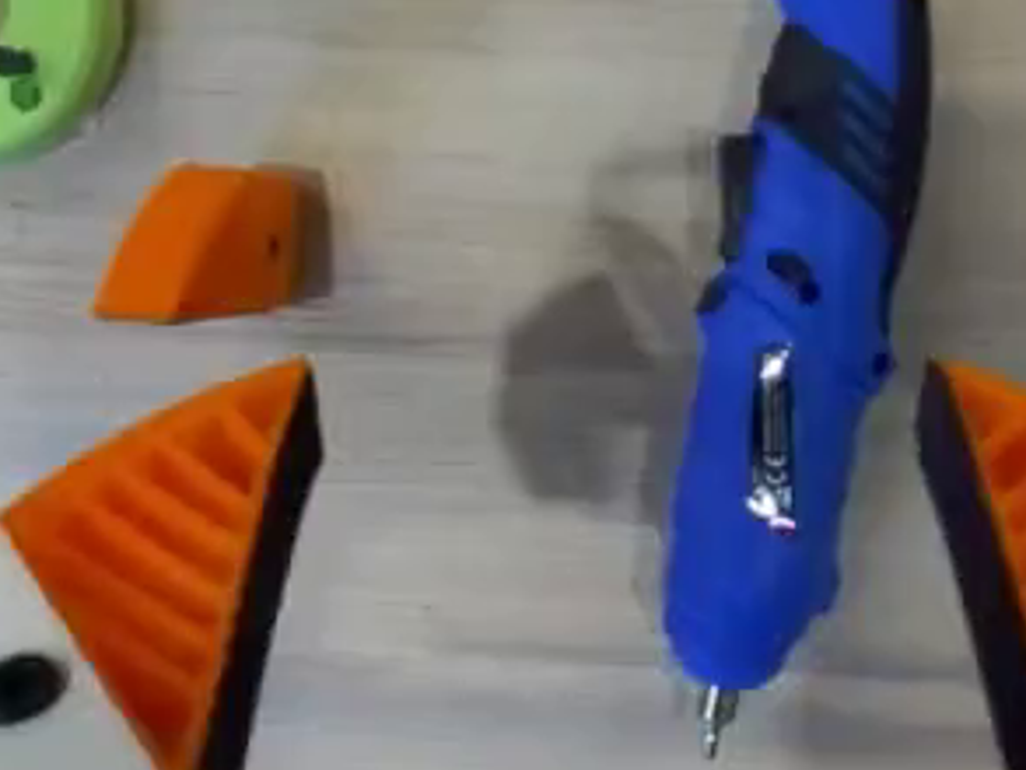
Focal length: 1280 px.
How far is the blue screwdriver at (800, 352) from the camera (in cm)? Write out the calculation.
Actual size: about 5.1 cm
Endpoints: (703, 337), (890, 366)
Apparent size = sqrt((890 - 703)^2 + (366 - 337)^2) = 189 px
Depth = focal length * actual size / apparent size = 1280 * 5.1 / 189 = 34.5 cm
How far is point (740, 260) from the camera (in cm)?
34.2
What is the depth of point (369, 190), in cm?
38.1
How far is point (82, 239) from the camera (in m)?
0.387
